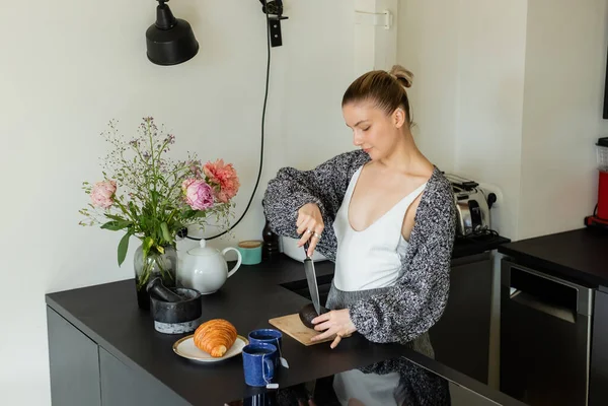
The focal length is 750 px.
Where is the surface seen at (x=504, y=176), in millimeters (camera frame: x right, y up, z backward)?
(754, 101, -2832)

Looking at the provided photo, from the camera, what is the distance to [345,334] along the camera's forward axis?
176cm

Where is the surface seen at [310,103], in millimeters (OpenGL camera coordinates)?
(22, 341, -2566)

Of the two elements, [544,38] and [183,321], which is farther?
[544,38]

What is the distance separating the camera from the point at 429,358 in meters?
1.70

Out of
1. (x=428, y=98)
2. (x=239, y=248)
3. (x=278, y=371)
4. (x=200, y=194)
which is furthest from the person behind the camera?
(x=428, y=98)

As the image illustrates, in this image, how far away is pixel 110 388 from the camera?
1828mm

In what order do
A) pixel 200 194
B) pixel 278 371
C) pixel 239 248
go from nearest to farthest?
pixel 278 371, pixel 200 194, pixel 239 248

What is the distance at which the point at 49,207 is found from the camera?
6.95 feet

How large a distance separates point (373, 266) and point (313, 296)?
174mm

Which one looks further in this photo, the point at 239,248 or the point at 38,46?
the point at 239,248

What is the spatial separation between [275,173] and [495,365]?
3.74 feet

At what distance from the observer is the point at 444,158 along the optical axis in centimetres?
302

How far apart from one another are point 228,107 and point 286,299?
2.21 ft

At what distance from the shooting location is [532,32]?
268 cm

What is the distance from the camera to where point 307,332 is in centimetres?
181

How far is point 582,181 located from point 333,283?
139 centimetres

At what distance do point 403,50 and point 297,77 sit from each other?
0.65 meters

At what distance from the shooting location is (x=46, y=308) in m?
2.14

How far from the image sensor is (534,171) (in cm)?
281

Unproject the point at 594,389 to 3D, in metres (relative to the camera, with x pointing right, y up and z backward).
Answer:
(0.94, -0.60, -2.44)

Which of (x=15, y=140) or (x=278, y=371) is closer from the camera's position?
(x=278, y=371)

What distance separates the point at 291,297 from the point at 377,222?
37cm
